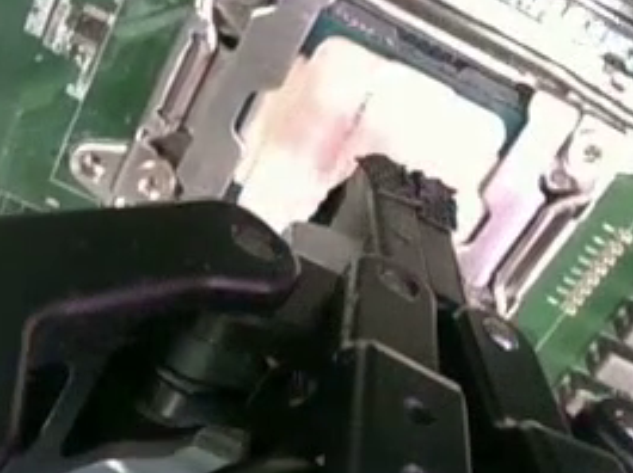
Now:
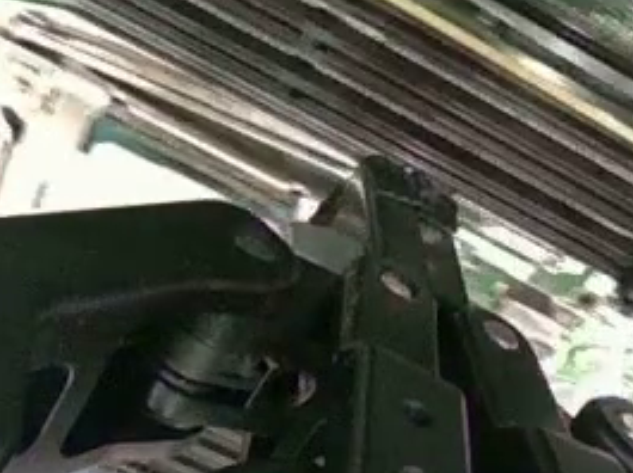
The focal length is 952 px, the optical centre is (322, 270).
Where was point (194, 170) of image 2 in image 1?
[421, 67]
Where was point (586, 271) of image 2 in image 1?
out of view
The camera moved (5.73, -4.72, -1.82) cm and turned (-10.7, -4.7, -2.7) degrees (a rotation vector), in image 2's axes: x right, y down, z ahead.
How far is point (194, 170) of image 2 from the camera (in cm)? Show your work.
In image 1: (421, 67)
Lens distortion: small
Corrected for the turn = (421, 67) rotated by (10.7, 4.7, 2.7) degrees = (524, -126)
Parallax in x = 524 - 194 = 330 px
Pixels from centre = 524 - 322 = 202 px
Depth = (focal length * move right - pixels from centre * move ahead) / parallax = (952 * 5.73 - 202 * (-1.82)) / 330 = (5454.96 - (-367.64)) / 330 = 5822.6 / 330 = 17.6 cm
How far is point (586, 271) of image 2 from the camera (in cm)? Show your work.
In image 1: out of view, so can't triangulate
Depth by eye ~ 18.3 cm
